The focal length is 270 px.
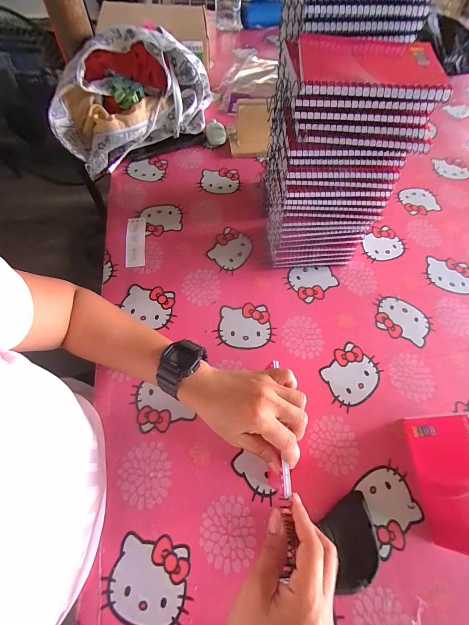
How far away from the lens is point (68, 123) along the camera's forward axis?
516mm

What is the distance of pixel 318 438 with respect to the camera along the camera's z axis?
341 millimetres

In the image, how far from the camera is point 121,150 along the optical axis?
0.55 meters

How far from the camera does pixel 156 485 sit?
313 millimetres

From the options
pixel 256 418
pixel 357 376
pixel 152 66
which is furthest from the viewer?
pixel 152 66

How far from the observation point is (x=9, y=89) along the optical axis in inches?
32.47

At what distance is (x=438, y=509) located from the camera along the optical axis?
0.30 meters

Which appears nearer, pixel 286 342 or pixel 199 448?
pixel 199 448

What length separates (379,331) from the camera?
410 millimetres

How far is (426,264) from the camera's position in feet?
1.53

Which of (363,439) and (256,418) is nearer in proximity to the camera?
(256,418)

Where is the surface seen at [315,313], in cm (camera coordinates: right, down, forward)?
(12.8, 0.2, 41.9)

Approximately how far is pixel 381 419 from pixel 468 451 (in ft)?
0.29

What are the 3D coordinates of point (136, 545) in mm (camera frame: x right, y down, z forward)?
(-107, 254, 289)

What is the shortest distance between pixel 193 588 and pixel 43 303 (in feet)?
1.12

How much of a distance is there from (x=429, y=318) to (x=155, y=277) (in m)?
0.44

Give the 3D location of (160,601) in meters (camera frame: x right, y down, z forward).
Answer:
(-0.075, 0.295, 0.270)

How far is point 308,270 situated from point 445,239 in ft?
0.92

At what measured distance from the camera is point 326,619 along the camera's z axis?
7.39 inches

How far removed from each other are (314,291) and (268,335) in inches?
4.41

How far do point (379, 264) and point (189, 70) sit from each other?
19.96 inches

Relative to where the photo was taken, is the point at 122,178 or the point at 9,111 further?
the point at 9,111

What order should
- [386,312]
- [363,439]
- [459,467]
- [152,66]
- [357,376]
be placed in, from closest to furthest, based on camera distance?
1. [459,467]
2. [363,439]
3. [357,376]
4. [386,312]
5. [152,66]
